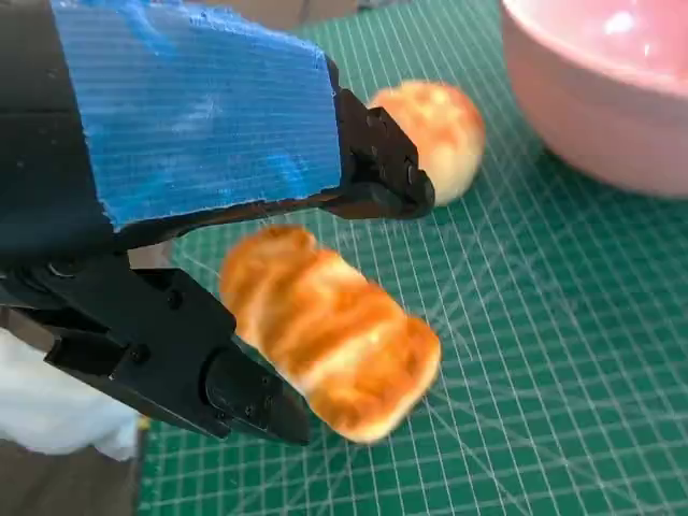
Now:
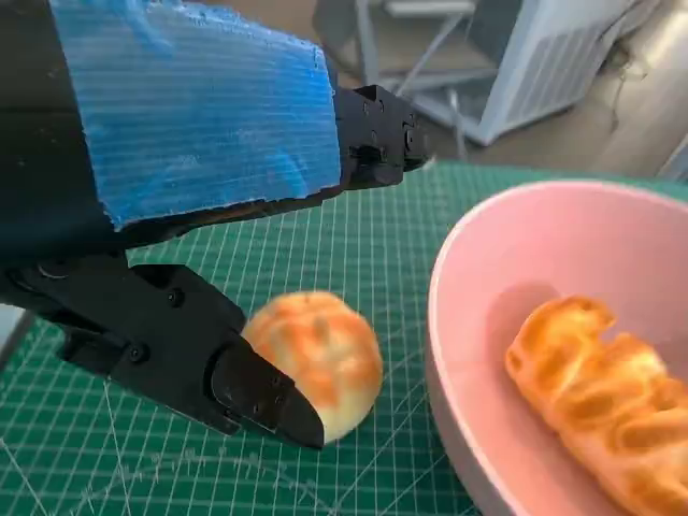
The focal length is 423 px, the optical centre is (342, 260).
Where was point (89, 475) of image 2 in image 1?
hidden
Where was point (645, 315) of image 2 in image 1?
out of view
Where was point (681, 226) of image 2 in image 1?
out of view
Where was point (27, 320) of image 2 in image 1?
hidden
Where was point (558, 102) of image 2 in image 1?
out of view
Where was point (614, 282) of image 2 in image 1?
out of view
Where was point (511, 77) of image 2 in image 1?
out of view
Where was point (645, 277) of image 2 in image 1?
out of view
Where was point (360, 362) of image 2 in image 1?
[464, 109]
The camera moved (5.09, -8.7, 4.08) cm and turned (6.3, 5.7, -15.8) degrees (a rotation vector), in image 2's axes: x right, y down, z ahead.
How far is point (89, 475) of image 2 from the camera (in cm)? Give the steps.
Match in image 1: hidden, so can't triangulate
Estimated depth ≈ 19.6 cm
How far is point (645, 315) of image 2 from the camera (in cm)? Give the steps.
Match in image 1: out of view, so can't triangulate
Estimated depth ≈ 23.5 cm
